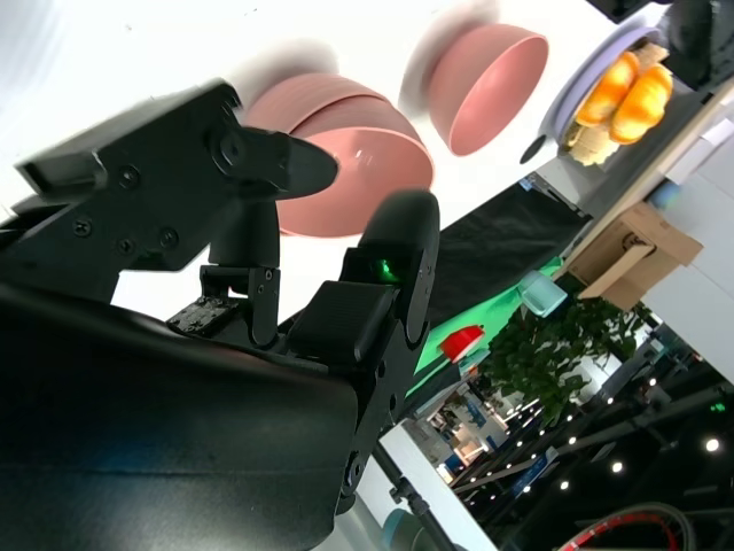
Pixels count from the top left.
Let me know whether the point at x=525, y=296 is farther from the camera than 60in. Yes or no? no
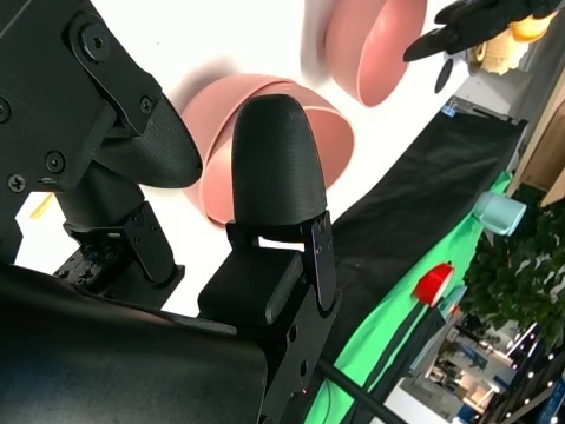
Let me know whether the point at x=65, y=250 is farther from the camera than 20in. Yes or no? no
